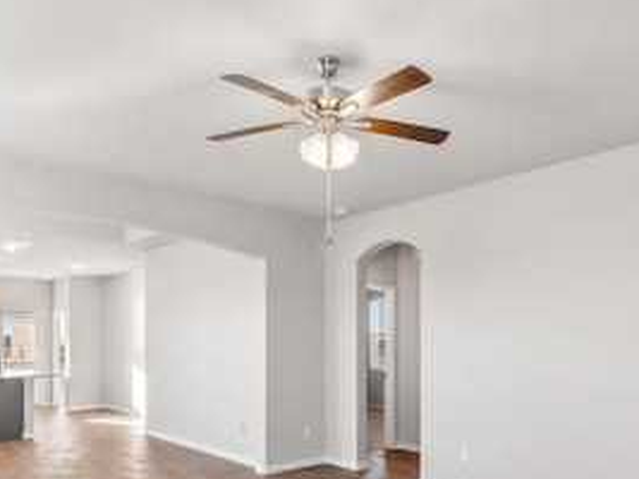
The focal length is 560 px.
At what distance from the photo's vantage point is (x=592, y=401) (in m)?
3.94

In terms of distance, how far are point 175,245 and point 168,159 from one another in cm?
348

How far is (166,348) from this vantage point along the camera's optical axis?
25.7ft

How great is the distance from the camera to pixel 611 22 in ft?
8.45

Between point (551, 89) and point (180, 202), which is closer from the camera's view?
point (551, 89)

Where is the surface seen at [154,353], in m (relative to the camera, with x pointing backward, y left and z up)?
(-8.09, 2.34, -1.71)

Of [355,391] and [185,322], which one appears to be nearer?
[355,391]

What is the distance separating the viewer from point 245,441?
6134 mm

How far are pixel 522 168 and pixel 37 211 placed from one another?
3.83 metres

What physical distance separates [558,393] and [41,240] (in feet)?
22.7

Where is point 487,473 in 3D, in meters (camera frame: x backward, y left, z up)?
(-4.51, -1.46, -2.05)

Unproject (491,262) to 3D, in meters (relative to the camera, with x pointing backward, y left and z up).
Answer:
(-4.81, -1.50, -0.24)

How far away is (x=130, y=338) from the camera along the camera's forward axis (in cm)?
1072

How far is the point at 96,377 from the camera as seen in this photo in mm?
11329

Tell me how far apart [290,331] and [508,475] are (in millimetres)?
2691

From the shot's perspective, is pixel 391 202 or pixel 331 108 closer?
pixel 331 108

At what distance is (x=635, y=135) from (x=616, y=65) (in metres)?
1.13

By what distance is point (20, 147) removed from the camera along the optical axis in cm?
428

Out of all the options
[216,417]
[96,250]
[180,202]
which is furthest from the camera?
[96,250]

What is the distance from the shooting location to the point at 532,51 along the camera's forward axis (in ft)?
9.26

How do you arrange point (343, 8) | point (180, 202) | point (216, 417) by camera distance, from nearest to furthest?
point (343, 8) → point (180, 202) → point (216, 417)

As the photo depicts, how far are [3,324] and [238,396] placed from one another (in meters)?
7.53

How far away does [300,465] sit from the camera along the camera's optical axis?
582 centimetres
